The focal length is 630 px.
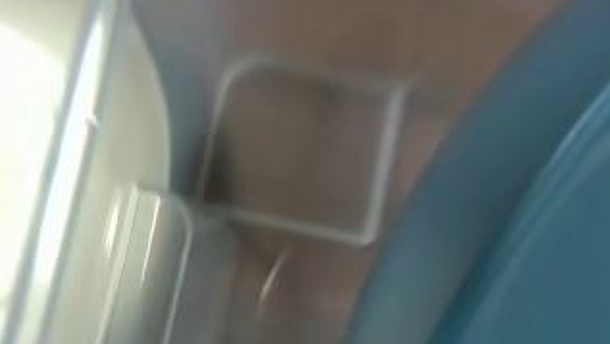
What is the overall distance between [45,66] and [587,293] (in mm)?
231

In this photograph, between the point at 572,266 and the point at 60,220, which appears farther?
the point at 60,220

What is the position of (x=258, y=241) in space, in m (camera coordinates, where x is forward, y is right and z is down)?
(0.261, -0.019, 0.029)

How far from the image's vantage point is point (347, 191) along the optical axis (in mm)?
267

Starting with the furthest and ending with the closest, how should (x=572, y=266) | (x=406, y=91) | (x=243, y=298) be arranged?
(x=406, y=91), (x=243, y=298), (x=572, y=266)

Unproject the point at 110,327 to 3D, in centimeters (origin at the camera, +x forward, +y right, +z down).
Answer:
(25.0, -7.8, 6.3)

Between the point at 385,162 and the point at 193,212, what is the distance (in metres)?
0.084

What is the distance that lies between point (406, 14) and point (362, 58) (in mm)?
29

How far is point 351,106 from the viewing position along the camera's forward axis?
0.273 m

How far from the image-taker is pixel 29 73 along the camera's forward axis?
266 mm

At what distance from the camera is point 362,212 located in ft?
0.871

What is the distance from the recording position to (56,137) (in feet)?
0.859

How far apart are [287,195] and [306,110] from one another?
3.7 centimetres

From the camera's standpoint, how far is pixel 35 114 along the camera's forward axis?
26.3 cm

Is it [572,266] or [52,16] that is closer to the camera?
[572,266]

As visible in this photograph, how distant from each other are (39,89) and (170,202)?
7.1 cm

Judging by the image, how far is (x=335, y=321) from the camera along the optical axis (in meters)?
0.257

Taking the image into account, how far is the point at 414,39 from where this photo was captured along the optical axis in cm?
28.1

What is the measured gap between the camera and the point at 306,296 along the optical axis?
0.257 meters

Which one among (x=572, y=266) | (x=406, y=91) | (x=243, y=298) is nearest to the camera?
(x=572, y=266)

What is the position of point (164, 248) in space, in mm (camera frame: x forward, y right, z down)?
(257, -57, 32)

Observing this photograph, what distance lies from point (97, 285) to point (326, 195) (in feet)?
0.330
